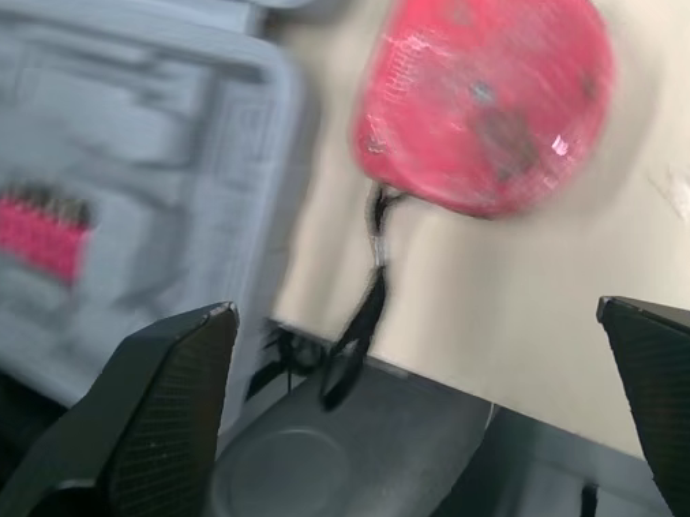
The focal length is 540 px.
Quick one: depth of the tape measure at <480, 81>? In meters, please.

Relative to the camera, the tape measure at <480, 81> sits at a depth of 0.128 m.

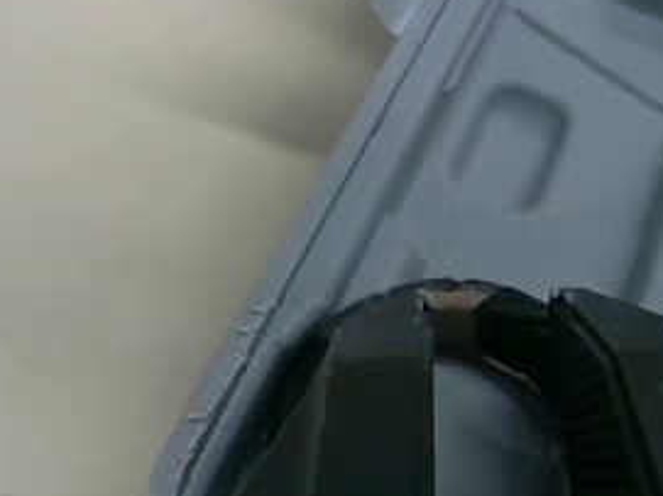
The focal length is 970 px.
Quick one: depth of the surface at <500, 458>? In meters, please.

Relative to the camera, the surface at <500, 458> sits at a depth of 0.112 m.

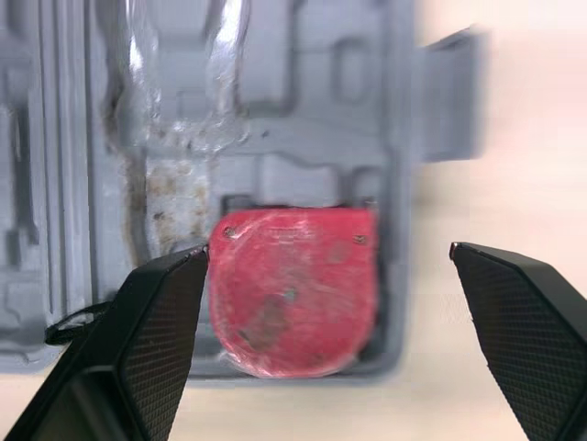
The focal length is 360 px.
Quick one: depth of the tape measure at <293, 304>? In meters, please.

Relative to the camera, the tape measure at <293, 304> sits at a depth of 0.130 m.

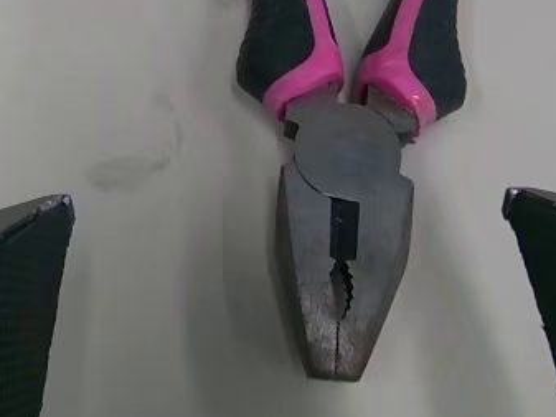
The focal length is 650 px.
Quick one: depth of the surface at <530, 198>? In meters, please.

Relative to the camera, the surface at <530, 198> sits at a depth of 0.099 m.

